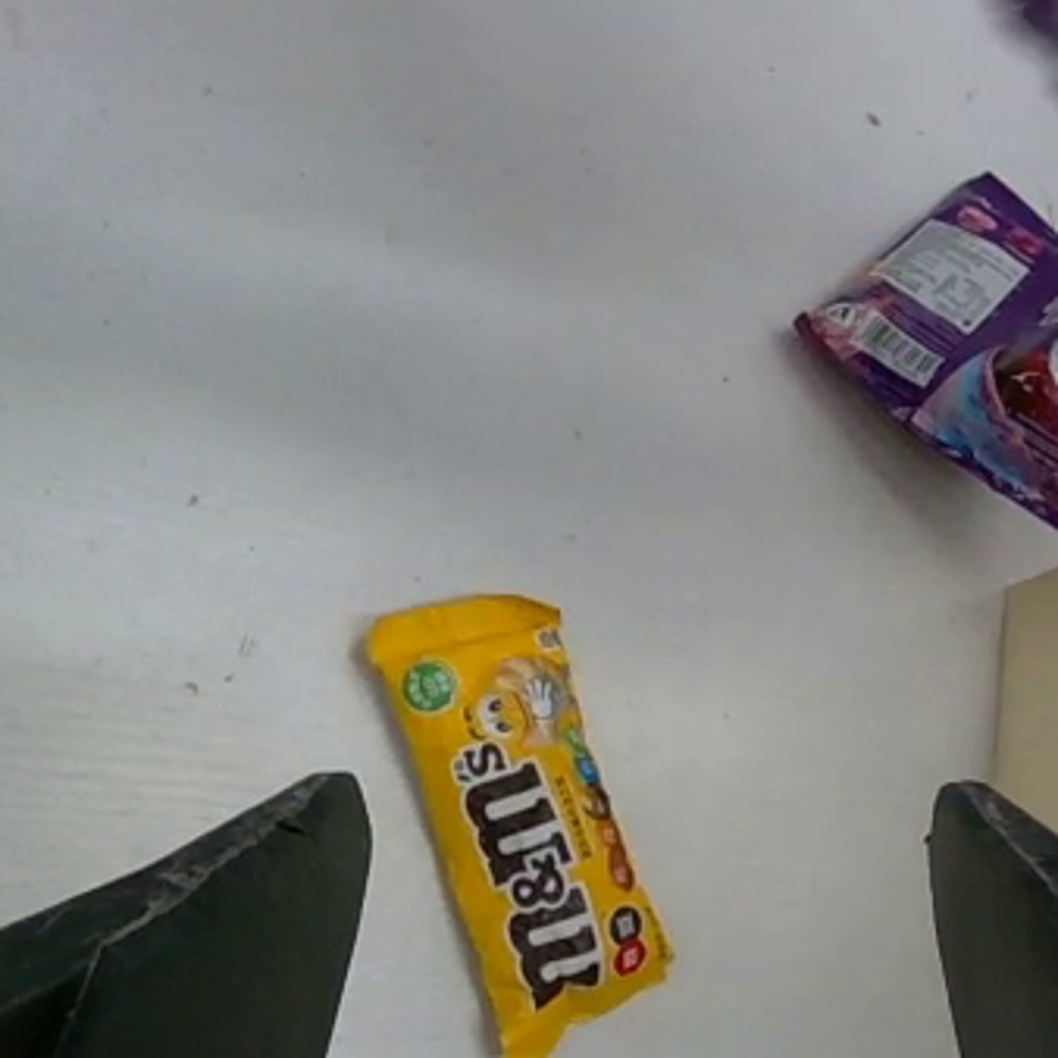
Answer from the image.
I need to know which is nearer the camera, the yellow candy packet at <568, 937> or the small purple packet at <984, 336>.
the yellow candy packet

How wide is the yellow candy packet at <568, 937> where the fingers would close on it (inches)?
2.1 inches

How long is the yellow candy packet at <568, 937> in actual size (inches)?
5.2 inches

